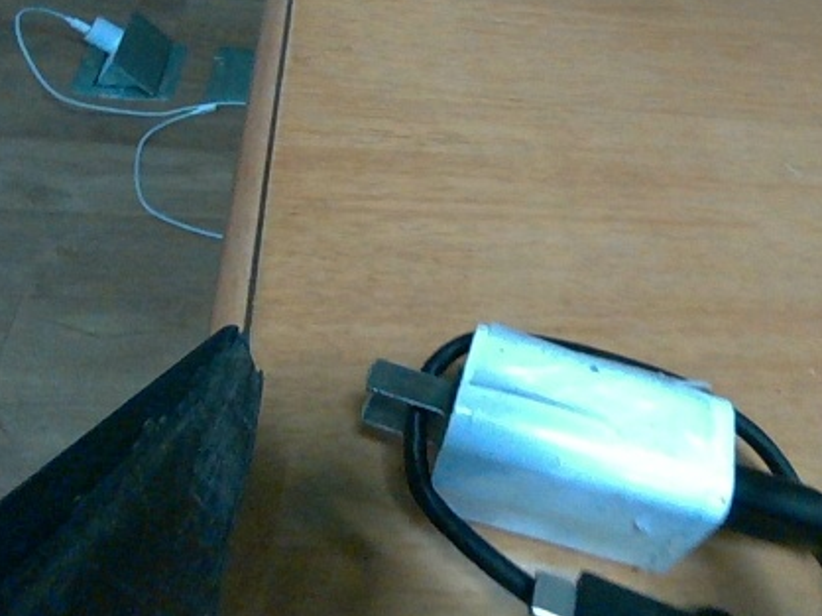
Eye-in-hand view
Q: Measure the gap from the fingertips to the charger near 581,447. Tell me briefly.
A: The gap between the jaw tips and the charger near 581,447 is about 3.3 cm.
